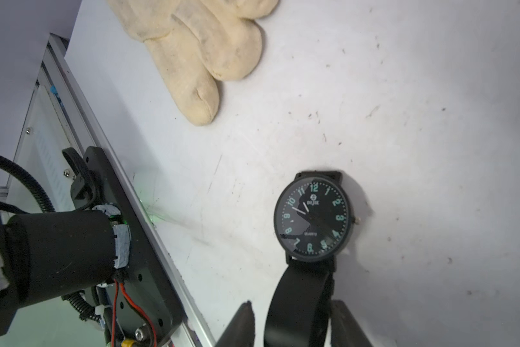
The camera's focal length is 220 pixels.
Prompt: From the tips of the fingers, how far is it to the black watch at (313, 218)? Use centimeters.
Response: I estimate 4.0 cm.

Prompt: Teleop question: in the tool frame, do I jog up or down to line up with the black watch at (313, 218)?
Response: It's up in the gripper's frame.

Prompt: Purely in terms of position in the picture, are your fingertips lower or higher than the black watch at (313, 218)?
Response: The fingertips are lower in the picture.

